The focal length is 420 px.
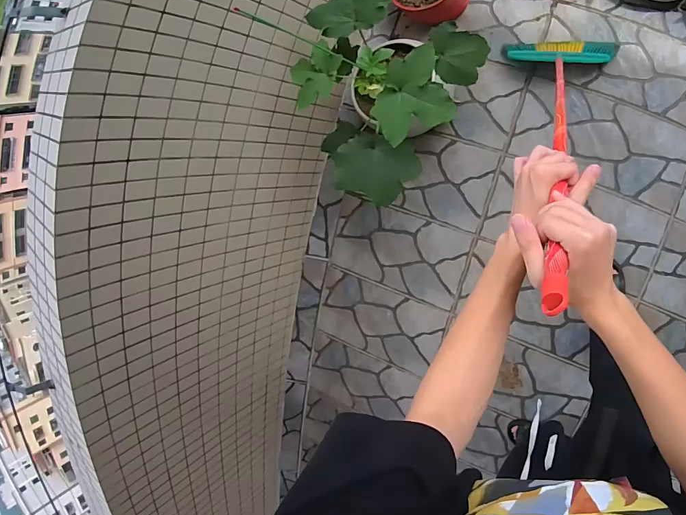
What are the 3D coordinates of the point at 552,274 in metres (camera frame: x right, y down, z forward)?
(0.175, 0.012, 0.326)

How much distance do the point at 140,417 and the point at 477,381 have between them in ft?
3.745

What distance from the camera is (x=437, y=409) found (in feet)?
1.264

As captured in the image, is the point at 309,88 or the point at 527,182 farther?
the point at 309,88

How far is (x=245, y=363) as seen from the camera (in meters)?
1.572

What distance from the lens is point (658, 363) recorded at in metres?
0.310

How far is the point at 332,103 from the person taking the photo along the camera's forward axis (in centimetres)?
150.5

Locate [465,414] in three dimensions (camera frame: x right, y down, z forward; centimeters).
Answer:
(11.7, 15.7, 38.8)

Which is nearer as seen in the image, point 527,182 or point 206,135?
point 527,182

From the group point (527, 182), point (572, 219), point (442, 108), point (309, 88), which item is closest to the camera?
point (572, 219)

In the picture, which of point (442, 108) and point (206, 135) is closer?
point (442, 108)

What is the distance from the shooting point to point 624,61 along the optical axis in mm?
1032

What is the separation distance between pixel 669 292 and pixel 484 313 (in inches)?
41.68

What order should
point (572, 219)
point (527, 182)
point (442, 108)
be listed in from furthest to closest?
1. point (442, 108)
2. point (527, 182)
3. point (572, 219)

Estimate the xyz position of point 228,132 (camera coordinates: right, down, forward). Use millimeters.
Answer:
(-341, -350, 1141)

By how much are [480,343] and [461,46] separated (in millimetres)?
810

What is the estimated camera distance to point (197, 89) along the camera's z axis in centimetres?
98.5

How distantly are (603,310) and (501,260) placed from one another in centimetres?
13.4

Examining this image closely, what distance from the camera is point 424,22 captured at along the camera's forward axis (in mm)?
1307

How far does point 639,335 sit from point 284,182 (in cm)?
126.4

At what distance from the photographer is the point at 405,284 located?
155.9 cm

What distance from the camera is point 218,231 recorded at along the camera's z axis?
125.9 cm

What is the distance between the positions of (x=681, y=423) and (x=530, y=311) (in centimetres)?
107.2
